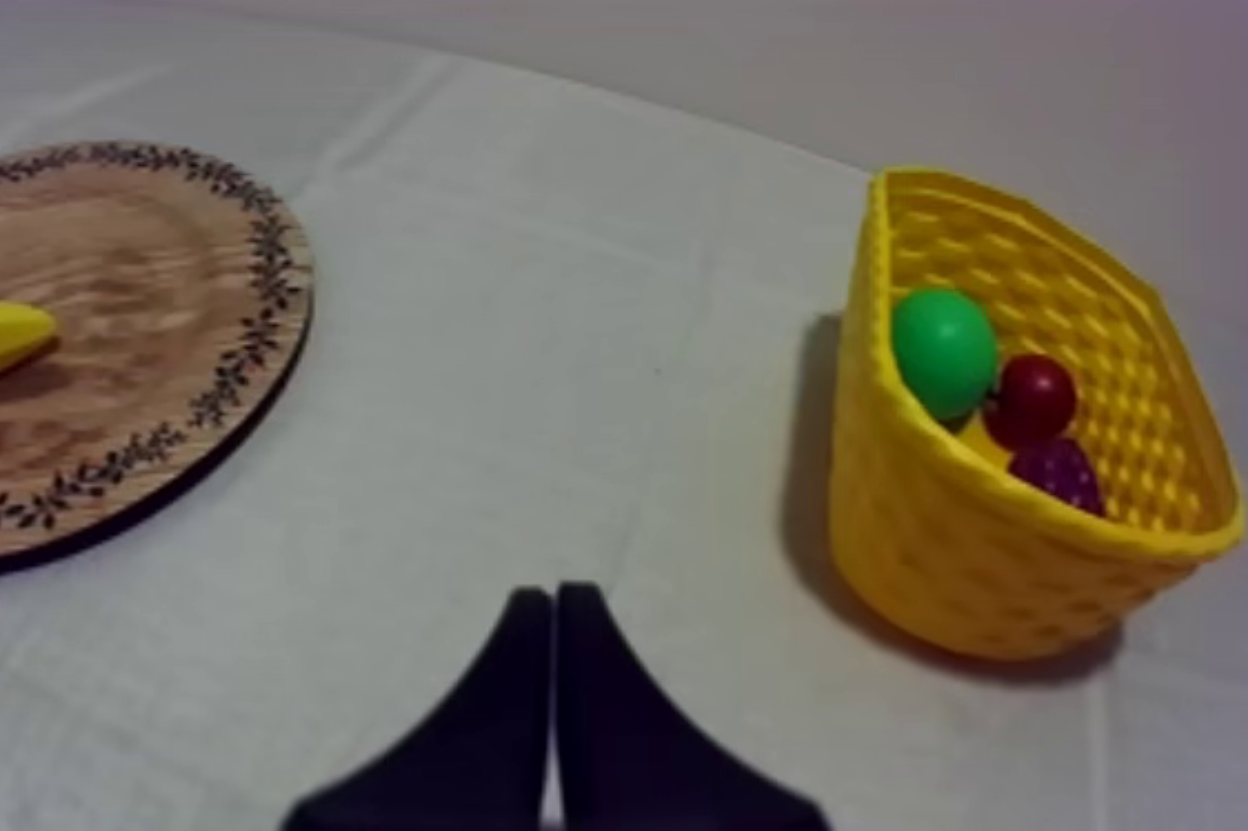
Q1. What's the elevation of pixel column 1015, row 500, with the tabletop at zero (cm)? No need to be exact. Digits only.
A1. 10

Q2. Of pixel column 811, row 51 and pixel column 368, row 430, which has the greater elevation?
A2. pixel column 811, row 51

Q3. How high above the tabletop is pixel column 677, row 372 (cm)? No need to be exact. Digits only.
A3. 0

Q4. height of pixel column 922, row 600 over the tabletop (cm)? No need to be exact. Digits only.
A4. 3

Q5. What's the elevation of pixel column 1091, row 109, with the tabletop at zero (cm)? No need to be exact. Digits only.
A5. 11

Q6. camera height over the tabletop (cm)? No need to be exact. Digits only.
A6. 27

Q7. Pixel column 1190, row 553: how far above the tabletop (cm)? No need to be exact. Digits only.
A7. 10

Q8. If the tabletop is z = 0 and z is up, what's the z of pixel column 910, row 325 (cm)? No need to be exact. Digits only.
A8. 5

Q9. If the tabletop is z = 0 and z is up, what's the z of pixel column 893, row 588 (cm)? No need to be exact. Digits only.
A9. 3

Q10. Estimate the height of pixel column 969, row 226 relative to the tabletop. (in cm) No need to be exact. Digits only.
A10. 8

